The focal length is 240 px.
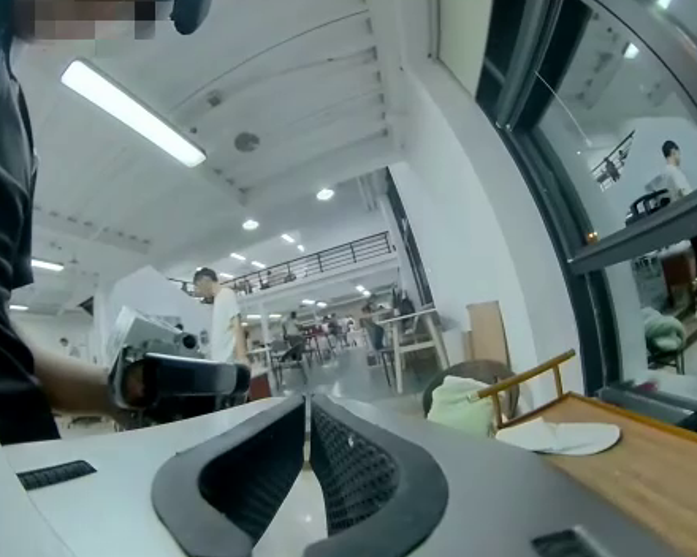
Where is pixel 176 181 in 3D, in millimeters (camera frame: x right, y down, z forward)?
(-1741, -1035, 1979)

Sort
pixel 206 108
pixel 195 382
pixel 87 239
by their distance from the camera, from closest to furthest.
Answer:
pixel 195 382 < pixel 206 108 < pixel 87 239

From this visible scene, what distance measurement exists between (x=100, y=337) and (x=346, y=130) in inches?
193.29

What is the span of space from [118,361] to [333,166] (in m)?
2.73

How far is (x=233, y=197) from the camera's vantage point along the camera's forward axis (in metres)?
2.53

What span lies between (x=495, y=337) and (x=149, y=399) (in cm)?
171.5

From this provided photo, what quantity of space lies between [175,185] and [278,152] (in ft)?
3.81

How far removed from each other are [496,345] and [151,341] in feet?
5.63

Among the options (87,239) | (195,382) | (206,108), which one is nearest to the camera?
(195,382)

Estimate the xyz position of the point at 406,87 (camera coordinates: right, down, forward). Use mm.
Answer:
(485, -1432, 1546)

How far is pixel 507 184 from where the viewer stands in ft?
3.57

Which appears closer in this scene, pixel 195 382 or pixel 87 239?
pixel 195 382

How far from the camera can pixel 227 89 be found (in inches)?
53.51

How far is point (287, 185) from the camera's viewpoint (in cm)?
261.0

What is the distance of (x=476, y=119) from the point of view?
1.17 meters

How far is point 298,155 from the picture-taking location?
7.814 ft

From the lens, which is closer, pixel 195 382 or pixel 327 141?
pixel 195 382

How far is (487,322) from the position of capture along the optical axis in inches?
60.53

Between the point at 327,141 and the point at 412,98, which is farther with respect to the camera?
the point at 327,141

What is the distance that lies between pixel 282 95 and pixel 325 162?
0.99 metres

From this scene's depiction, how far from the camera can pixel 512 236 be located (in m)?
1.05

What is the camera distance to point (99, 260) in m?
2.37

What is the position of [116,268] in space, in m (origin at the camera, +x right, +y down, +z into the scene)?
(-3.713, -0.182, 2.781)
